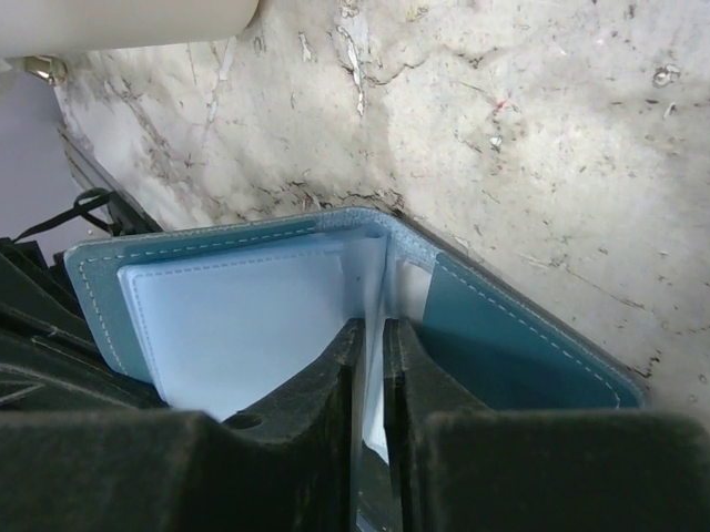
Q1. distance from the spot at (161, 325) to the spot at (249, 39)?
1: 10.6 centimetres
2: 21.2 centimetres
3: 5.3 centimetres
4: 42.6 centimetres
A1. 1

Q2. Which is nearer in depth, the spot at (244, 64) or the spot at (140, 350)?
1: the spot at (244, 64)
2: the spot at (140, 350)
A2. 2

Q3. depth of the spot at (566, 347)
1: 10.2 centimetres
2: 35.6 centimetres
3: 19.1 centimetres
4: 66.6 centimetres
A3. 1

